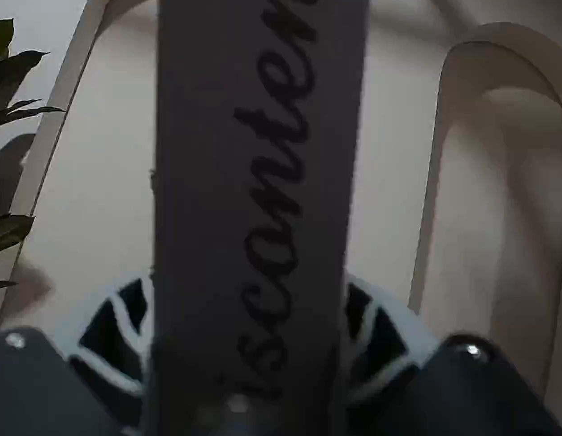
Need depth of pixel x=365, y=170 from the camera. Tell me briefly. Relative to the camera, pixel x=365, y=170 sits at a depth of 1.48 m.
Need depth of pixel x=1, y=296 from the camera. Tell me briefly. Relative to the camera, pixel x=1, y=296 sits at a depth of 1.37 m.
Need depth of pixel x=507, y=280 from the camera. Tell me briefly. Relative to the camera, pixel x=507, y=280 sits at a depth of 1.79 m.
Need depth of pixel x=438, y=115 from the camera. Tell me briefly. Relative to the camera, pixel x=438, y=115 sits at a depth of 1.77 m.
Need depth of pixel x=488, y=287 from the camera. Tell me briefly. Relative to the camera, pixel x=488, y=287 sits at a depth of 1.76 m.
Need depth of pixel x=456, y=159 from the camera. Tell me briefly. Relative to the camera, pixel x=456, y=159 sits at a depth of 1.78 m.
